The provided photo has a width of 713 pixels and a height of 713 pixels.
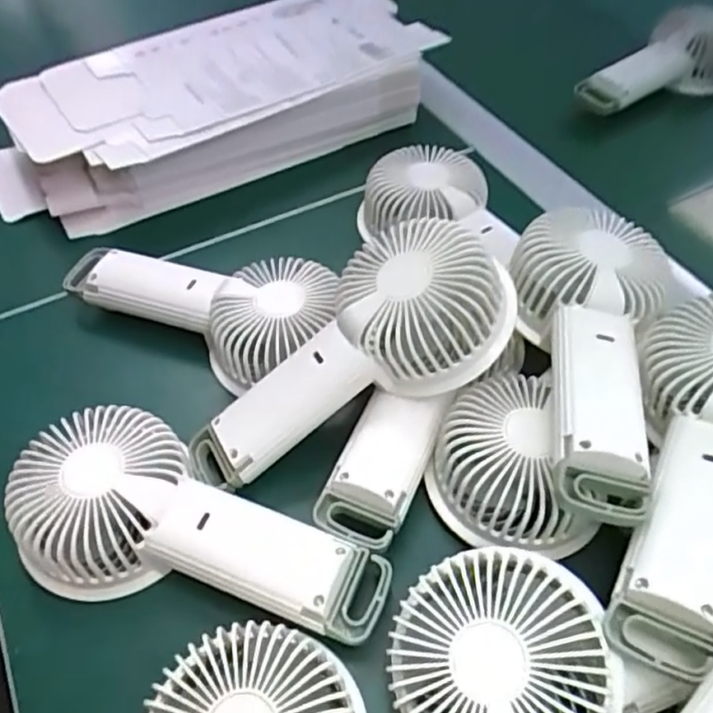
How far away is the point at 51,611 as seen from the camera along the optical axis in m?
0.304

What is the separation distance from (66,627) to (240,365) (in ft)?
0.500

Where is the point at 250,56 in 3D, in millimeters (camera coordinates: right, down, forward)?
(-87, -246, 533)

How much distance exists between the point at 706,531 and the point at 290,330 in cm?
21.7

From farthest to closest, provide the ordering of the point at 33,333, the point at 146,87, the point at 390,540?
the point at 146,87
the point at 33,333
the point at 390,540

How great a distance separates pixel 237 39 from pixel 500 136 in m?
0.230

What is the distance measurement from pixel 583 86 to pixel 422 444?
0.363 metres

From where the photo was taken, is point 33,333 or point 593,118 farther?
point 593,118

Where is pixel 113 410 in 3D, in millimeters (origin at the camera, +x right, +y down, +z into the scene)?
(-122, 27, 325)

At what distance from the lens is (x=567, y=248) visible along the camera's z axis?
0.338 metres

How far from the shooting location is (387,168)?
439 millimetres

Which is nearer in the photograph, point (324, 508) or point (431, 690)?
point (431, 690)

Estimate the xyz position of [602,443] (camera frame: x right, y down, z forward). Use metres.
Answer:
(0.102, 0.036, 0.270)

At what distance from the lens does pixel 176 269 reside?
400mm

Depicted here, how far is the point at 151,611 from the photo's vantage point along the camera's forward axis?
1.000 feet

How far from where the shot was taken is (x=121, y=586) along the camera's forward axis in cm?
30.3

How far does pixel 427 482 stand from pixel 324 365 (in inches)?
3.01

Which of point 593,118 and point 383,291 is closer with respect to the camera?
point 383,291

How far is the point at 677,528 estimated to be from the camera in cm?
25.8

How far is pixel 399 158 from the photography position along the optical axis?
0.445 metres

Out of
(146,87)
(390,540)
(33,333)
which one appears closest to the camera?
(390,540)

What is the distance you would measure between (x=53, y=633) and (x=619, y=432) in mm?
272

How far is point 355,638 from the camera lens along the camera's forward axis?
10.80 inches
